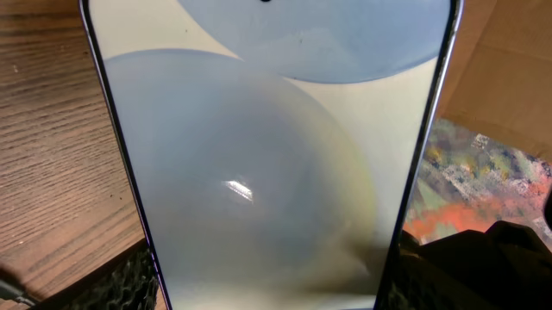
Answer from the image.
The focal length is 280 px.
Question: Determine the vertical component, in the gripper camera image, of the phone's offset from the gripper's pointing line. Give it in millimeters. Digits only. Positive means up.
Answer: +57

Question: what depth is the phone at
Give it in millimeters. Digits only.
Answer: 64

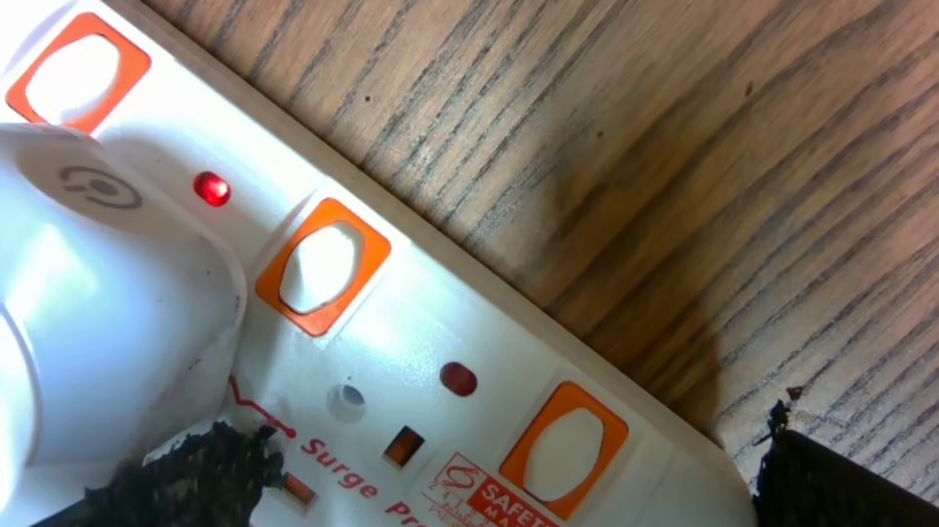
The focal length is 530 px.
Question: Determine the vertical component, in the gripper camera image, of the orange-framed switch near (569, 404)'s offset from the gripper's pointing line. Give it in millimeters. Digits only. Use signs: + is up.
Answer: +9

Question: what depth is the orange-framed switch near (569, 404) at
Give it in millimeters. Digits only.
Answer: 96

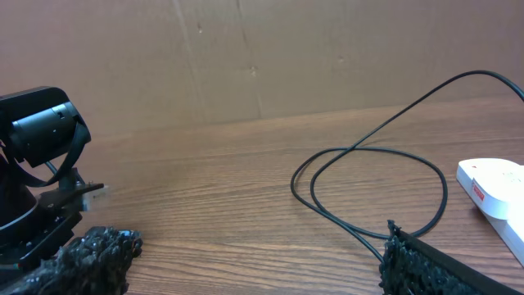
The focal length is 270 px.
Question: what depth is the white plug block near (490, 177) at
Give it in millimeters. Digits only.
Answer: 280

